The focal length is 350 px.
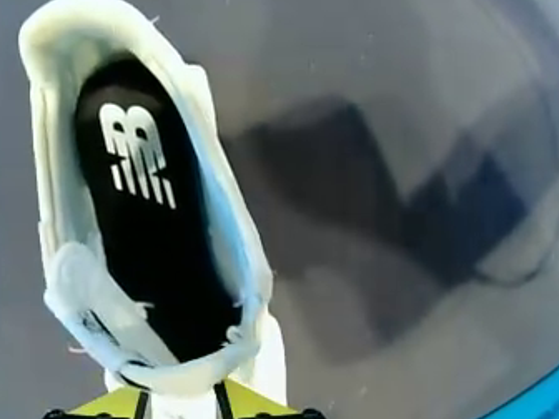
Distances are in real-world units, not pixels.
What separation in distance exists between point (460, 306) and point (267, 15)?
10.52 inches

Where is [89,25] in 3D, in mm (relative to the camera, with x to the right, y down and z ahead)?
(-59, -65, 95)

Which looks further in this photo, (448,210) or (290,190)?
(448,210)

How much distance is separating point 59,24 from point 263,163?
15.0 cm

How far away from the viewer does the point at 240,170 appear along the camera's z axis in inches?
8.60

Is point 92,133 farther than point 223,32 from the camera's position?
No

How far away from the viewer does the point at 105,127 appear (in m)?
0.158

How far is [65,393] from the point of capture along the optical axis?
7.78 inches

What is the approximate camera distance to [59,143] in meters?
0.121

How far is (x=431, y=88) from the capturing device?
249 mm

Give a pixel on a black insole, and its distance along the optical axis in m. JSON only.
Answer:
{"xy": [148, 205], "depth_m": 0.170}

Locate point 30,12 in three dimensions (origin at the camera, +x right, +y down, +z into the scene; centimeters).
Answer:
(-16.5, -15.3, 17.9)

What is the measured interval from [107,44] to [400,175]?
203 millimetres

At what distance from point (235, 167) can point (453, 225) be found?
17.6 centimetres

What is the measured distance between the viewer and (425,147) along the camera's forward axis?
24.9 centimetres

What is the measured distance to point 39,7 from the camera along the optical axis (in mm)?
180

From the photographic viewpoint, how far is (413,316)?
254 mm

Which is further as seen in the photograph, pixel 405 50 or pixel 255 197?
pixel 405 50
